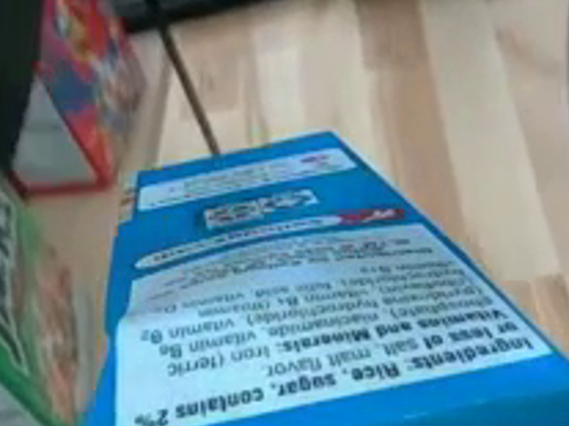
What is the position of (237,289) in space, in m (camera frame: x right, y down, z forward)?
(-0.005, 0.008, 0.096)

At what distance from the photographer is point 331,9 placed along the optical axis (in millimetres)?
698

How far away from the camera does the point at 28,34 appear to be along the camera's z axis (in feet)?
0.330

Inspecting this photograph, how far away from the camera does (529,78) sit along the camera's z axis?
0.597 m

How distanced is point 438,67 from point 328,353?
1.857 ft

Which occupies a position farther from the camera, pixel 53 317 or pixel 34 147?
pixel 34 147

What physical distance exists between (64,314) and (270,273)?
24.2 cm

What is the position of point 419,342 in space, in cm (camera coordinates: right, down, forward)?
(1.2, 1.2, 8.0)

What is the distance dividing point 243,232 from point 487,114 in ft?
1.627

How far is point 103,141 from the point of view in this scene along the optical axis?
1.261 ft

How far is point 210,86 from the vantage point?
671 millimetres

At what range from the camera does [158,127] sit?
1.384 ft

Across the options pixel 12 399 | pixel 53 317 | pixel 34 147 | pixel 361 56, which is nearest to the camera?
pixel 12 399

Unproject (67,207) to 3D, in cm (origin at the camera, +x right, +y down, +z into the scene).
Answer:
(-9.6, -0.2, 38.8)

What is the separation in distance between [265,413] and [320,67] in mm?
595

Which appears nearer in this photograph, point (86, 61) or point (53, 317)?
point (53, 317)

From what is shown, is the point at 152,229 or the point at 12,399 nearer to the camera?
the point at 152,229

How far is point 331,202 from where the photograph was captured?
11.7 centimetres

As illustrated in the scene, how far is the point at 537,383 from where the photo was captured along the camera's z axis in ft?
0.240

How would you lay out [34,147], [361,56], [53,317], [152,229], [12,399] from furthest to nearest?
[361,56]
[34,147]
[53,317]
[12,399]
[152,229]

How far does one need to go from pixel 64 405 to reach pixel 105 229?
9.3 centimetres

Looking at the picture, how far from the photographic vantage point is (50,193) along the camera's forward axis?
0.392 meters

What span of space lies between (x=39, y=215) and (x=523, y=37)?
0.377m
